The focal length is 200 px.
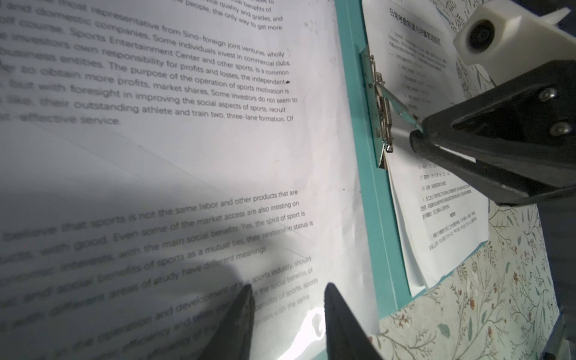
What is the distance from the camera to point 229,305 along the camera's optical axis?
9.8 cm

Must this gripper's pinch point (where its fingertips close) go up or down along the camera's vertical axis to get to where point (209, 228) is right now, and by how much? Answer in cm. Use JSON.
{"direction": "up", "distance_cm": 2.9}

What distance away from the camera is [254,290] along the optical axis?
4.15 inches

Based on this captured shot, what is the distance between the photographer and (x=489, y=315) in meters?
0.26

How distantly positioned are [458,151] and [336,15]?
13.3 cm

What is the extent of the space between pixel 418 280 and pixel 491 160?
11.1 cm

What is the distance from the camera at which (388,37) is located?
7.82 inches

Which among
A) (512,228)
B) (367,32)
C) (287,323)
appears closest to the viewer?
(287,323)

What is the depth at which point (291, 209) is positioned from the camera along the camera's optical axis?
0.12m

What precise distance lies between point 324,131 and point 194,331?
127 mm

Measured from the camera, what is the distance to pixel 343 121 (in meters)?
0.15

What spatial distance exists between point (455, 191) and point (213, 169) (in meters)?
0.27

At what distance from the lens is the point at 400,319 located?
0.546 feet

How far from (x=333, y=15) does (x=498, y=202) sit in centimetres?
18.2

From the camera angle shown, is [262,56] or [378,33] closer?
[262,56]

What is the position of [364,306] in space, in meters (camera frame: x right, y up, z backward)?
(0.053, -0.083, -0.143)

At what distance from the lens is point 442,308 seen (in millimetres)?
205

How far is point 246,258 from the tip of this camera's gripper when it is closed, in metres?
0.03

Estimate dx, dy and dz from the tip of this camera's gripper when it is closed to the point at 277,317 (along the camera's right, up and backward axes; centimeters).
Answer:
(-0.5, -1.9, -1.6)

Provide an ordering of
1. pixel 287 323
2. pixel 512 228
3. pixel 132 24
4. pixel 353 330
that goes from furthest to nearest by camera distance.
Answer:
pixel 512 228 → pixel 287 323 → pixel 132 24 → pixel 353 330

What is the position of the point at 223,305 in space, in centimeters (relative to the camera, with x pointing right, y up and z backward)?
(-3.1, -5.6, -9.7)

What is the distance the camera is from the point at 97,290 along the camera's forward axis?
7.5cm

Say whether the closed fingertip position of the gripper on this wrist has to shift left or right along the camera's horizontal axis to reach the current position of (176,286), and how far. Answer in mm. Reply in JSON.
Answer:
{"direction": "left", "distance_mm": 48}

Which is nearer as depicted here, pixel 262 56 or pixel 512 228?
pixel 262 56

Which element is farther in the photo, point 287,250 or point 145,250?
point 287,250

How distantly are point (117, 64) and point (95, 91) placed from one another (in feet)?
0.05

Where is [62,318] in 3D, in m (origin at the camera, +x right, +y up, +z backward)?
(-0.079, -0.045, -0.070)
